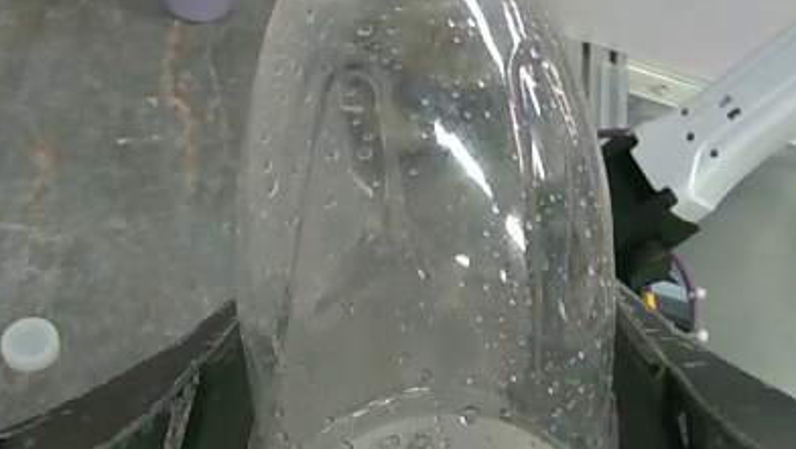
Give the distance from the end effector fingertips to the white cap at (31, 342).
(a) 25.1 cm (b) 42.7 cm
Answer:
b
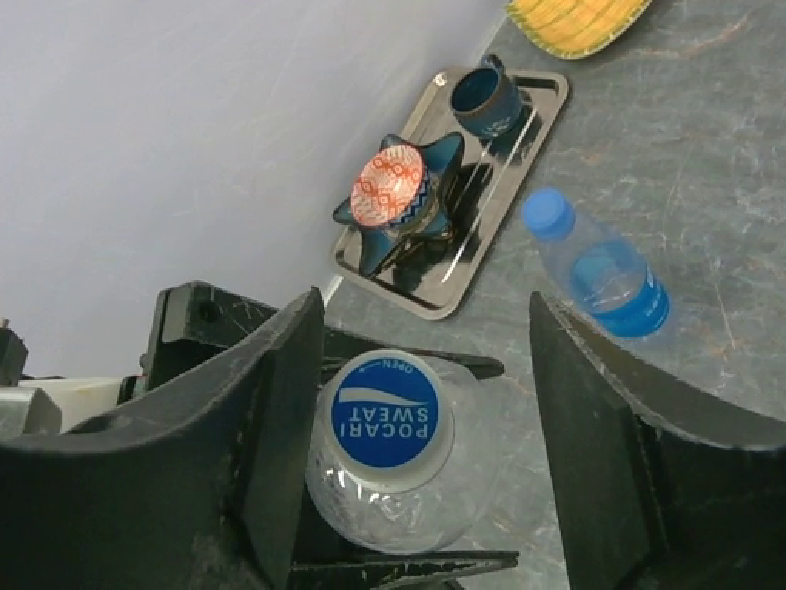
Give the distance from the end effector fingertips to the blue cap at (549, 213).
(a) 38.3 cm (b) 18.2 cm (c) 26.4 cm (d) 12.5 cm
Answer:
c
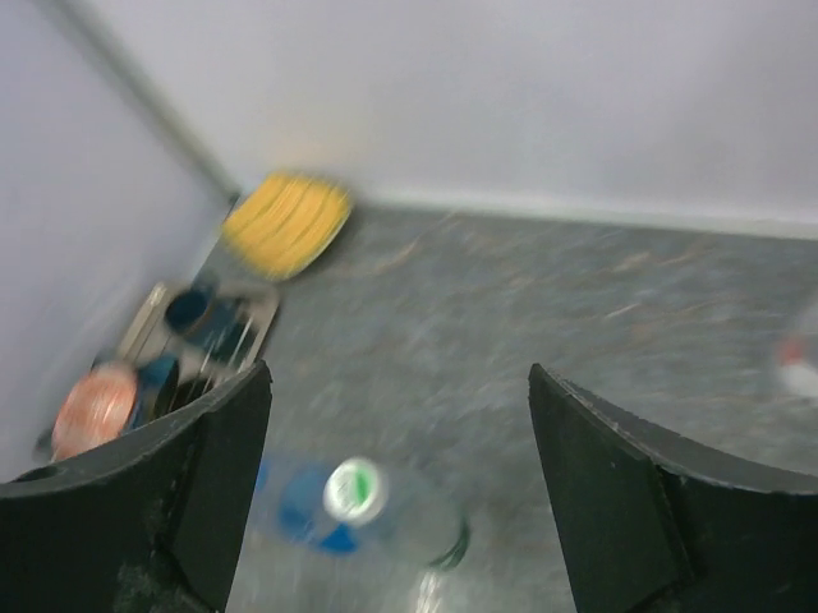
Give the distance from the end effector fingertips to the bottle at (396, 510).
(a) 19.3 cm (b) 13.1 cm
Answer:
a
